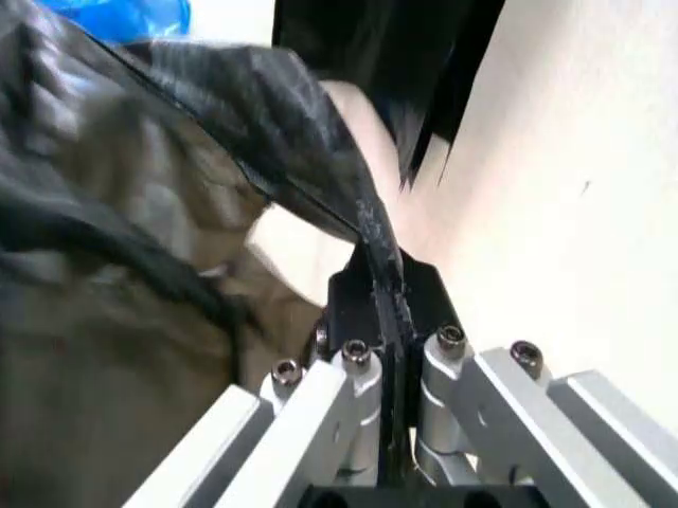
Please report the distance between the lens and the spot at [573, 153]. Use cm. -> The depth is 30.0 cm.
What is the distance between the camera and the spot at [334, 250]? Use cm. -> Around 53.6 cm.
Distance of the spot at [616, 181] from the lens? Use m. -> Depth: 0.286 m.
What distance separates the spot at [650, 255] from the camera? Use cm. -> It's about 28.4 cm away.
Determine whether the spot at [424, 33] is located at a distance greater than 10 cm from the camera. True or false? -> True
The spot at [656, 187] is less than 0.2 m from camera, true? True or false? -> False
